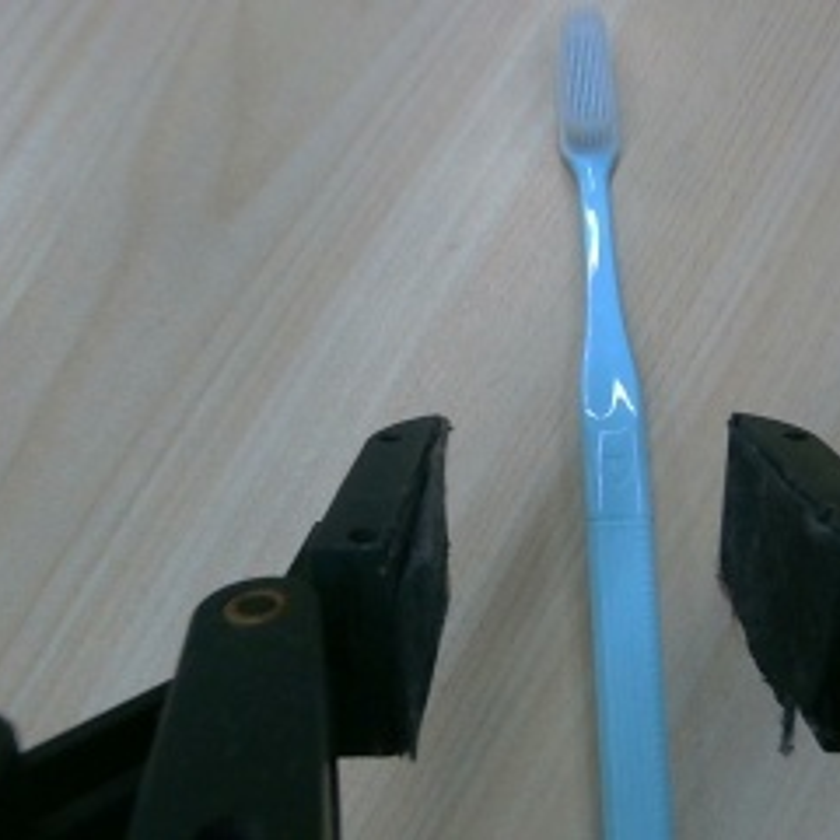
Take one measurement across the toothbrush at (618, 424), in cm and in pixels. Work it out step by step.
Actual size ≈ 1.2 cm
Edge pixels: (582, 427), (641, 423)
Size in pixels = sqrt((641 - 582)^2 + (427 - 423)^2) = 59 px
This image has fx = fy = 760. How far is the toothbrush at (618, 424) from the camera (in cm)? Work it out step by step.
Depth = focal length * actual size / size in pixels = 760 * 1.2 / 59 = 15.5 cm
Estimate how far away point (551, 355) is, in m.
0.158
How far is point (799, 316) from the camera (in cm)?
15.7
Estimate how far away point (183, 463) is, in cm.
15.7
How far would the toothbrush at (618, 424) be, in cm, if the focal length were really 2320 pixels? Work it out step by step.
Depth = focal length * actual size / size in pixels = 2320 * 1.2 / 59 = 47.2 cm
